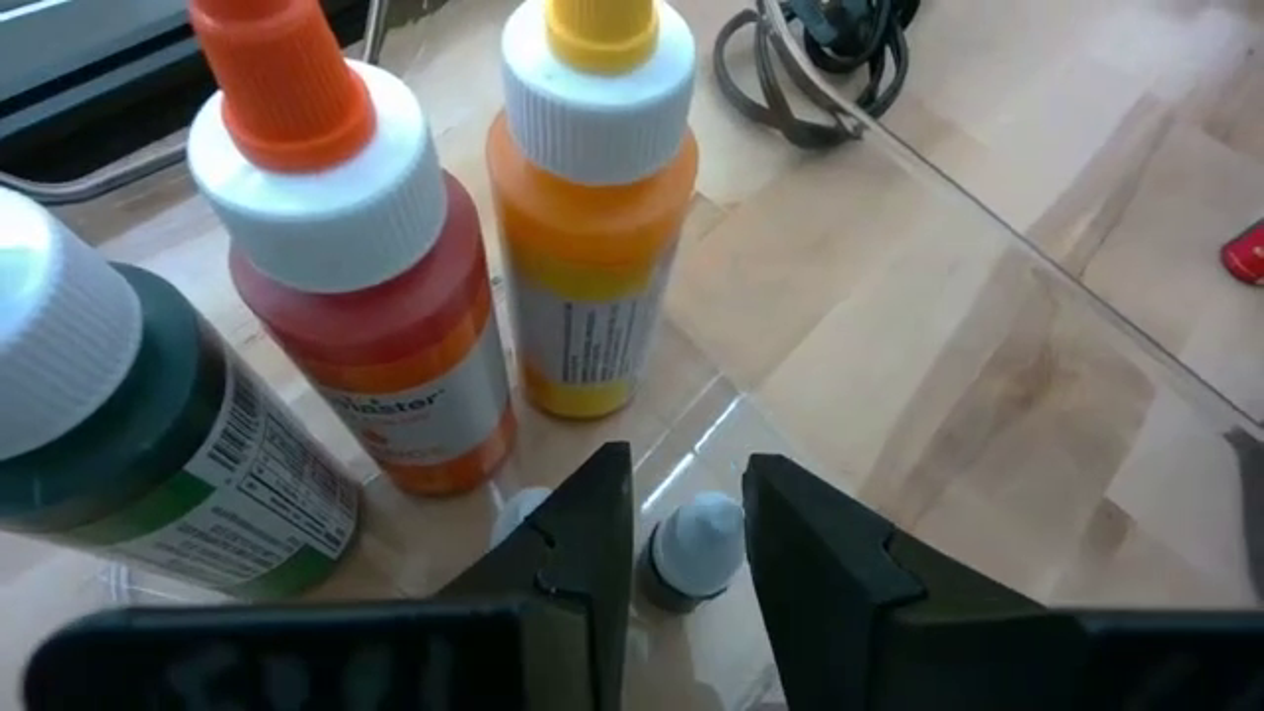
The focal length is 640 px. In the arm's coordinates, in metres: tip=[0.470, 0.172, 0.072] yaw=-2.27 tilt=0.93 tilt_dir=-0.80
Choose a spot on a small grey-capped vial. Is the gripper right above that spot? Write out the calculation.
Small grey-capped vial: at (696, 544)
Going straight down, the gripper lands at: (680, 502)
Offset right in the picture ≈ 0.003 m
Offset up in the picture ≈ -0.007 m
Picture right, in the arm's axes = (cos(yaw), sin(yaw)) = (cos(-2.27), sin(-2.27)) = (-0.644, -0.765)
Picture up, in the arm's axes = (-sin(yaw), cos(yaw)) = (0.765, -0.644)
Move = offset right × picture right + offset up × picture up = 0.003 × (-0.644, -0.765) + (-0.007) × (0.765, -0.644) = (-0.007, 0.002) m
New position = tip + move = (0.470, 0.172) + (-0.007, 0.002) = (0.463, 0.174) m
Length of the move = √((-0.007)² + 0.002²) = 0.007 m
Lined up (within 0.02 m)? 0.007 < 0.02, so yes
